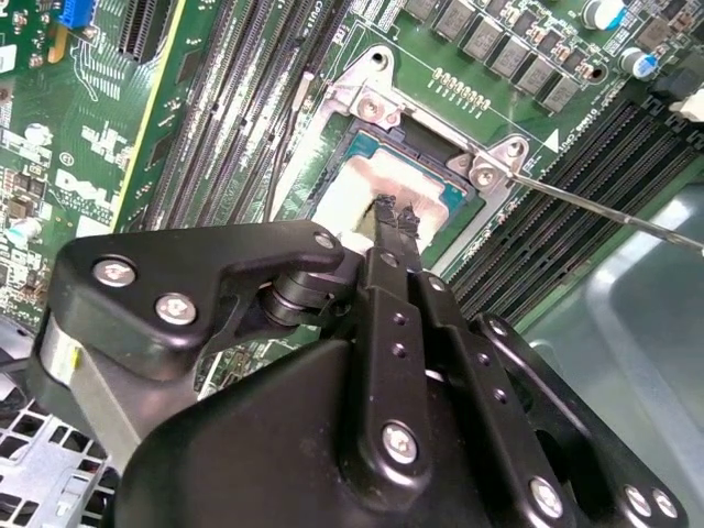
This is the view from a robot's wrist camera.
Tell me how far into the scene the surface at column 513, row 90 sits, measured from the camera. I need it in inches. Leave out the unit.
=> 5.5
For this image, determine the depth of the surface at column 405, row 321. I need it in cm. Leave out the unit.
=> 9.3
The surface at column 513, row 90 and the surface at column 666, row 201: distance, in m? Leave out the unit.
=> 0.076
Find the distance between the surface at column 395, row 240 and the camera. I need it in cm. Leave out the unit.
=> 13.8
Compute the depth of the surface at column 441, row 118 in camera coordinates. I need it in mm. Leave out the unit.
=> 147
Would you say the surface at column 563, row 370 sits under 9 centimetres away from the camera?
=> no
